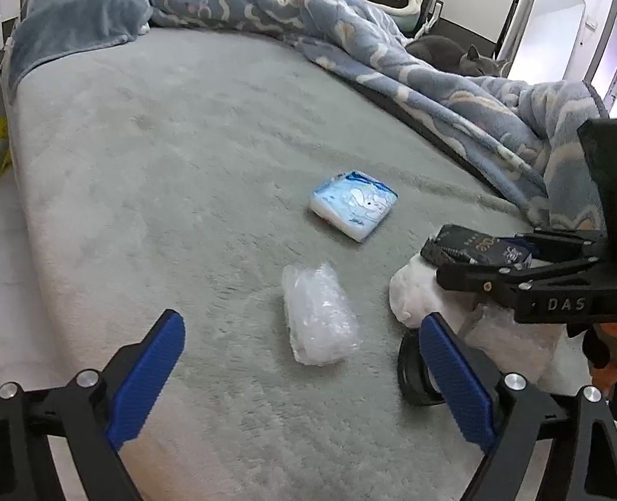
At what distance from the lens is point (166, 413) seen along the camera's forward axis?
149mm

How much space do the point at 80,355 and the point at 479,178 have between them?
495 millimetres

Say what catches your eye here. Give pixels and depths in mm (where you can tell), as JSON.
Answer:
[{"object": "black ring", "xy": [413, 375]}, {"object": "blue-and-white tissue pack", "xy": [354, 205], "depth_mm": 266}, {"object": "grey cat", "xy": [451, 53], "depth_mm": 618}, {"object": "clear plastic wrapper", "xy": [318, 318]}, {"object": "grey pillow", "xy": [82, 20], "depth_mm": 473}, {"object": "rumpled blue quilt", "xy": [405, 56], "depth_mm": 489}]

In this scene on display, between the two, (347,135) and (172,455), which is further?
(347,135)

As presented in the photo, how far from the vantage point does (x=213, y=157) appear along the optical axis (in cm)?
29.3

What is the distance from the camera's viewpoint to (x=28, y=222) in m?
0.236

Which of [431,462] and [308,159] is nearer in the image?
[431,462]

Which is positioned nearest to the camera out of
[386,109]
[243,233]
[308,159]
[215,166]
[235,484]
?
[235,484]

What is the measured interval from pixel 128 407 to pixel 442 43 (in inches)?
35.25

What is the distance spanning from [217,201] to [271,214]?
0.047m

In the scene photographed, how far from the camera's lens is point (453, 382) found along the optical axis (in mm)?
87

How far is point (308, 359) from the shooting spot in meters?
0.169

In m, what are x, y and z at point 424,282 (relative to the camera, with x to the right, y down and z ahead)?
(0.076, 0.022, 0.198)

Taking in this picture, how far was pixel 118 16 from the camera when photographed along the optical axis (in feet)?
1.765

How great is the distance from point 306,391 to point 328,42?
69.3cm

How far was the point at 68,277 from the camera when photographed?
7.50 inches

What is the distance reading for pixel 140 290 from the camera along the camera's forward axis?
0.190 metres

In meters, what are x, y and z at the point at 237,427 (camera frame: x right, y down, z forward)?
(-0.038, 0.097, 0.149)
